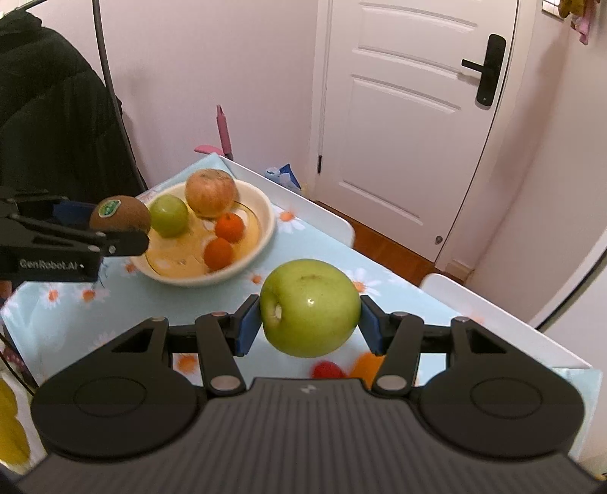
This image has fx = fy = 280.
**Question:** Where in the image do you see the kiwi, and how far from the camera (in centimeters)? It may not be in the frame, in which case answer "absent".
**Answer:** (120, 217), 17.6 cm

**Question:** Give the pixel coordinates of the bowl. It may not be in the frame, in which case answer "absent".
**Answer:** (264, 236)

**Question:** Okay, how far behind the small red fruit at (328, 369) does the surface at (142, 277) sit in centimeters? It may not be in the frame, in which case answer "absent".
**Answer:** 8.6

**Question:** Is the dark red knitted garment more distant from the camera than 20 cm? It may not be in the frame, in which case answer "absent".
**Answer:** absent

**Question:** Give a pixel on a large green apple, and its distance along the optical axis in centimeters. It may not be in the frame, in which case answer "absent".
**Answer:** (310, 307), 11.4 cm

